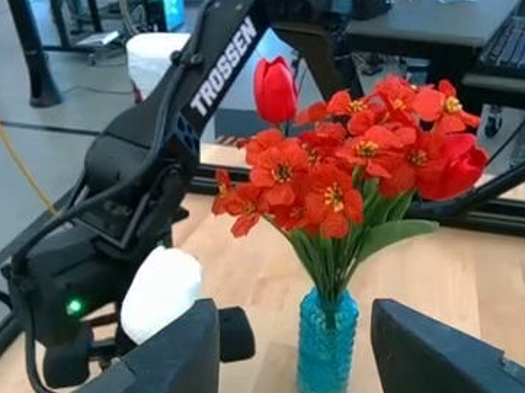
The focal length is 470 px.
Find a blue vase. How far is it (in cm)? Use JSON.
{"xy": [326, 319], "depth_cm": 43.0}
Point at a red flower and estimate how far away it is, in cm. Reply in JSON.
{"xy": [274, 86], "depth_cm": 33.1}
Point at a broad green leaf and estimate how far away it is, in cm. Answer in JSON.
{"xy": [397, 230], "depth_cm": 32.7}
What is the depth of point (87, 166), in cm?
35.5
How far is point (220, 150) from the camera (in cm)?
94.2
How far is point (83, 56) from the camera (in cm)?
425.2
